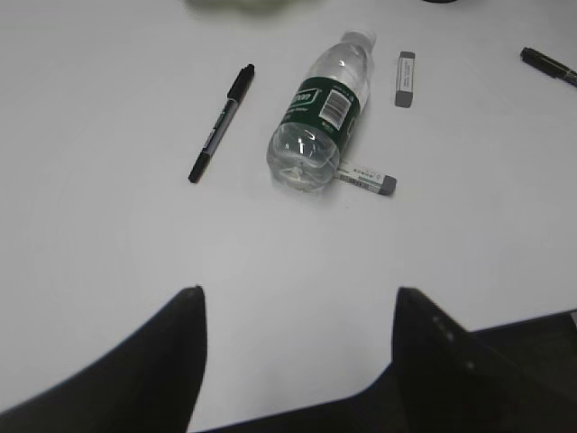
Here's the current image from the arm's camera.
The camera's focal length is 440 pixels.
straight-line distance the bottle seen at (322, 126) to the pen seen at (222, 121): 10.7 centimeters
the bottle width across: 5.7 centimeters
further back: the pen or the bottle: The pen
